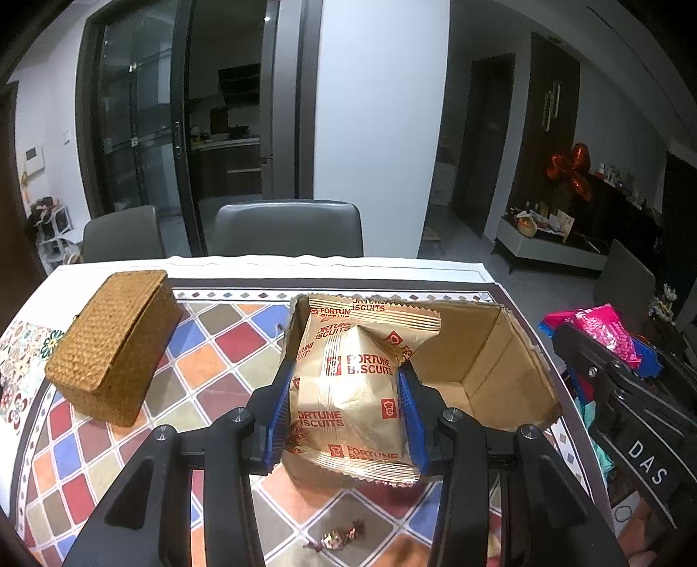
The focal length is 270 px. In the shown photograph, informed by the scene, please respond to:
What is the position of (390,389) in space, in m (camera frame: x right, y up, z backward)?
(0.016, -0.033, -0.090)

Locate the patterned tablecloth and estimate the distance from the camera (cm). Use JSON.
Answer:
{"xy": [205, 349], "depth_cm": 37.1}

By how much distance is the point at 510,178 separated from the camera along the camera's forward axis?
1901 millimetres

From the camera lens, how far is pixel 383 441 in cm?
8.5

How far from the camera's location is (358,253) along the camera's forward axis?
62.7 cm

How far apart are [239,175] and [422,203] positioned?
2.473 meters

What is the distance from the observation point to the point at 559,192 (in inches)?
68.86

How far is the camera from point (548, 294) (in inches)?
71.89

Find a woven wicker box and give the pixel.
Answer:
(113,345)

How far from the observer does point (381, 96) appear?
93.5 cm

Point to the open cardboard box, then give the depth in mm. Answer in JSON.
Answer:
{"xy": [488, 380], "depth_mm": 276}

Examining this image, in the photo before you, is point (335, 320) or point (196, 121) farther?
point (196, 121)

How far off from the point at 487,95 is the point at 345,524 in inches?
132.57

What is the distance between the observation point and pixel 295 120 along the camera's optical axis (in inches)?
41.68

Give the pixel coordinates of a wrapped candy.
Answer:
(336, 534)

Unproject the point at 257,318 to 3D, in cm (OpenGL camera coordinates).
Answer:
(-14.8, -3.7, -43.5)

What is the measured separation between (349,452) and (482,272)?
0.627 m

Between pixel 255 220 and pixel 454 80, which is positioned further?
pixel 454 80

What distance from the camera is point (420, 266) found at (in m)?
0.600

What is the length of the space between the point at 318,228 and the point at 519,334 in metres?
0.489

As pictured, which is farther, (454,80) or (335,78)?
(454,80)
